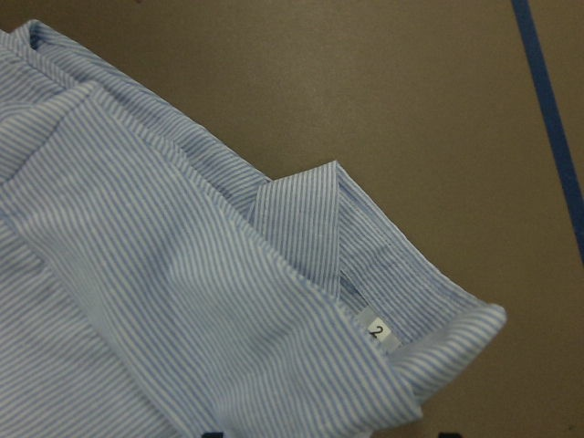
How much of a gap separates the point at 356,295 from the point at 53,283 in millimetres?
136

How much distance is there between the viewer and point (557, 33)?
0.797 ft

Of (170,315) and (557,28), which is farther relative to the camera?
(557,28)

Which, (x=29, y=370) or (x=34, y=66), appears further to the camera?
(x=34, y=66)

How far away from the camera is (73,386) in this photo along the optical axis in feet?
0.570

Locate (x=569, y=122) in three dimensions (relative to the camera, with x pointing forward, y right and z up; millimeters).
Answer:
(236, 155, 53)

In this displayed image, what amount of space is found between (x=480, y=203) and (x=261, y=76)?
137mm

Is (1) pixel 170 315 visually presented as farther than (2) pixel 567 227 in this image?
No

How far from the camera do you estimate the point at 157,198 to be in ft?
0.553

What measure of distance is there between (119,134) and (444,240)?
0.166 metres

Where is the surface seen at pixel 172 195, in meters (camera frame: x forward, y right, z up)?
(0.169, -0.049, 0.009)

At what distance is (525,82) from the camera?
0.238 metres

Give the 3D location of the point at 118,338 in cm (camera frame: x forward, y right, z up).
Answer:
(16.1, -6.7, -4.6)

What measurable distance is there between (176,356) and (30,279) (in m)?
0.070

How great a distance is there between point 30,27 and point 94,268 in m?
0.141

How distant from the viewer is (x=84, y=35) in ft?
0.747

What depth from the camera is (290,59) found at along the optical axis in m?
0.232

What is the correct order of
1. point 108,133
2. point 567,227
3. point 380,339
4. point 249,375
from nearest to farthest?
point 249,375 → point 108,133 → point 380,339 → point 567,227

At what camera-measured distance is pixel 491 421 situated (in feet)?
0.693

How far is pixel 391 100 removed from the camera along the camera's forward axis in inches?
9.12

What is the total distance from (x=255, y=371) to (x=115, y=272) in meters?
0.066

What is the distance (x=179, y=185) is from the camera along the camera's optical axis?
0.170m

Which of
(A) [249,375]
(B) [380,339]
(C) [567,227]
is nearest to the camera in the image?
(A) [249,375]
